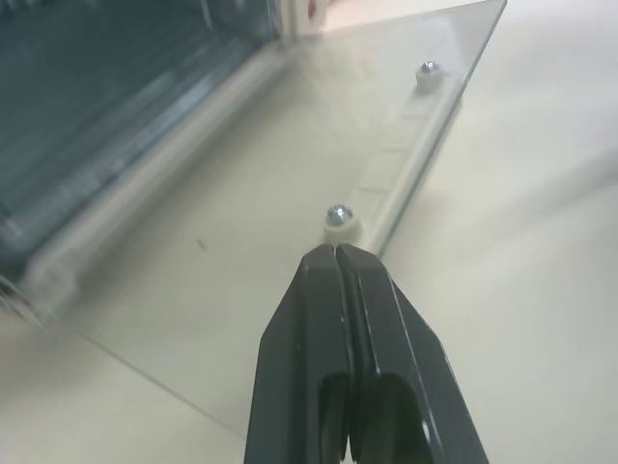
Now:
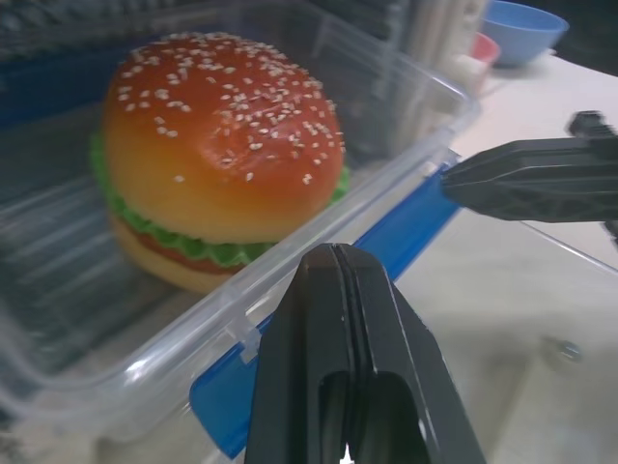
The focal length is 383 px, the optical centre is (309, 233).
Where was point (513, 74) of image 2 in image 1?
out of view
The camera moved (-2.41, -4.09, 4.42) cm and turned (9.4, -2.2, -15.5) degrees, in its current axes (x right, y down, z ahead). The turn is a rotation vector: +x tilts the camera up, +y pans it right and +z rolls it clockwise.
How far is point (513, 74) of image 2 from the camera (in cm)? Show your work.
In image 1: out of view, so can't triangulate
Depth ≈ 44.7 cm
